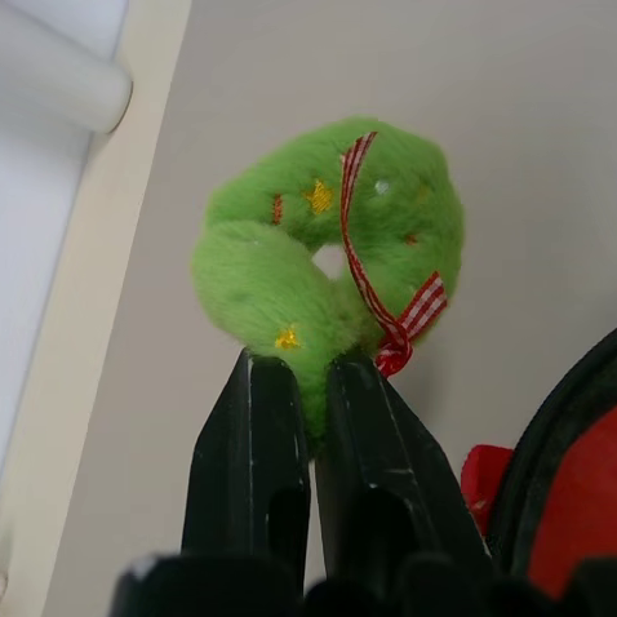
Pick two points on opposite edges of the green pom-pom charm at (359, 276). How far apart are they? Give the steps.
Physical span ≈ 4.6 cm
Opposite edges: (263, 158), (415, 344)
Apparent span = √((415 - 263)² + (344 - 158)²) = 240 px
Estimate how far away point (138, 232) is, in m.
0.45
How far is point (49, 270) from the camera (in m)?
0.66
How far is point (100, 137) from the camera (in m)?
0.65
